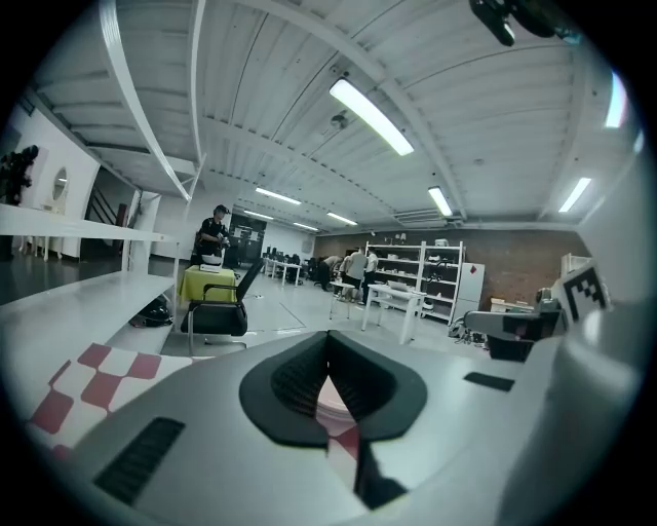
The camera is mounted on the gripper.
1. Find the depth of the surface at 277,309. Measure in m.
2.744
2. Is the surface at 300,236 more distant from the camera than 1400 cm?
No.
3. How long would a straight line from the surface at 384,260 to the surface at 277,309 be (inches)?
141.1
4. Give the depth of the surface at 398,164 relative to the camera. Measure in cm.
231.5
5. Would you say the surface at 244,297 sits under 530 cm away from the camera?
Yes.
